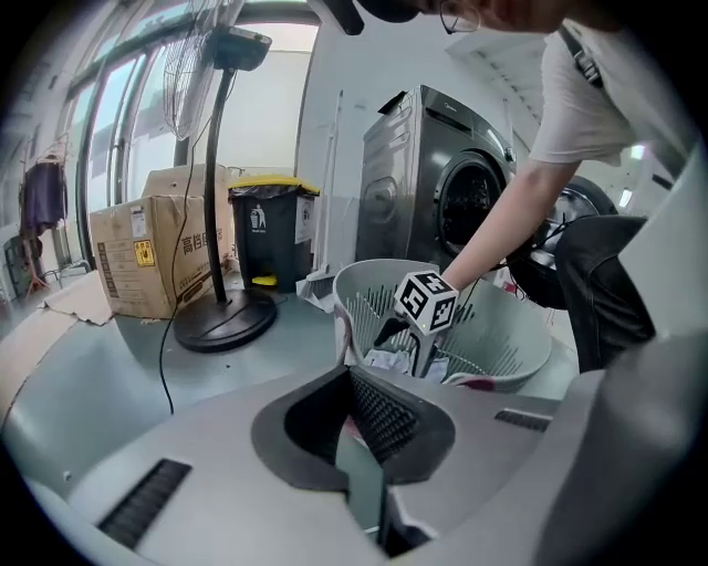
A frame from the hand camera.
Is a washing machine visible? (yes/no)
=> Yes.
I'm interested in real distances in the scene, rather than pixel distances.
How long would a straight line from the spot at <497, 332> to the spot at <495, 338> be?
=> About 0.017 meters.
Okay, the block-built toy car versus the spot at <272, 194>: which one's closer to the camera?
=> The camera can't see the block-built toy car from here.
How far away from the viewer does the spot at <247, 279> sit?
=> It's roughly 0.786 meters from the lens.
